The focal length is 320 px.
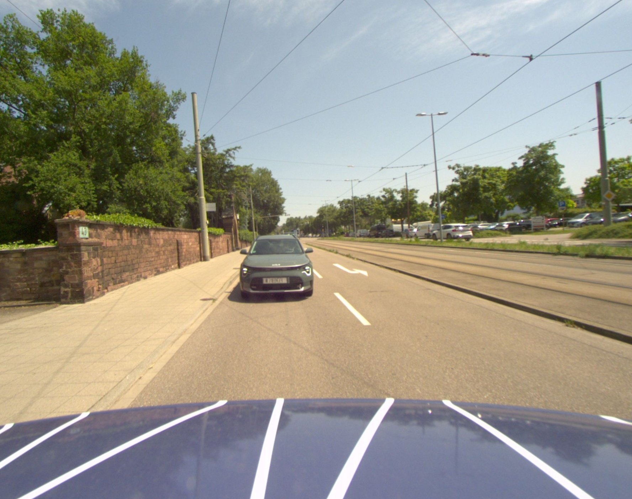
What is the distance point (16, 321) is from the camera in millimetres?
6437

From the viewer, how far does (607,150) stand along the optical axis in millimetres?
23897

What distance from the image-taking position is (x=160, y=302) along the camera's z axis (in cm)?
802

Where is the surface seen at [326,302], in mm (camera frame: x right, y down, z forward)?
(207, 1280, 7982)

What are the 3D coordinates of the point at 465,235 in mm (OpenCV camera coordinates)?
(12036, -1197, 28284)

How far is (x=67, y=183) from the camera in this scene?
16.9 m

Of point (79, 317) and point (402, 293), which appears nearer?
point (79, 317)

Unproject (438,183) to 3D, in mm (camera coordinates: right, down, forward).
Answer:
(9116, -5069, 25739)

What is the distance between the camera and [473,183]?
38402mm

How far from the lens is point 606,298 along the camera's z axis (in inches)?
291

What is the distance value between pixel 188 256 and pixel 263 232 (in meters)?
58.6

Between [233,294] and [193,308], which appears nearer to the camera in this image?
[193,308]

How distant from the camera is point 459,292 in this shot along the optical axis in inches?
338

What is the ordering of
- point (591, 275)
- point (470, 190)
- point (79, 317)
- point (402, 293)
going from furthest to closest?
1. point (470, 190)
2. point (591, 275)
3. point (402, 293)
4. point (79, 317)

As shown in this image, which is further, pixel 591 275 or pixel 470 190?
pixel 470 190

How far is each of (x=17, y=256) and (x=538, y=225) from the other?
43.7 meters

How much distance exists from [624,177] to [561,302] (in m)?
55.9

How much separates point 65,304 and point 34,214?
97.3 ft

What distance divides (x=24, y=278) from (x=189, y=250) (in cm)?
967

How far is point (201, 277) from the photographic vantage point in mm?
12220

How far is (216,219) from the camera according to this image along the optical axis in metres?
32.2

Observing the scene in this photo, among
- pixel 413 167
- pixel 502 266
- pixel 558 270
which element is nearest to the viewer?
pixel 558 270

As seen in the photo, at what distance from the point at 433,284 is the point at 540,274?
132 inches
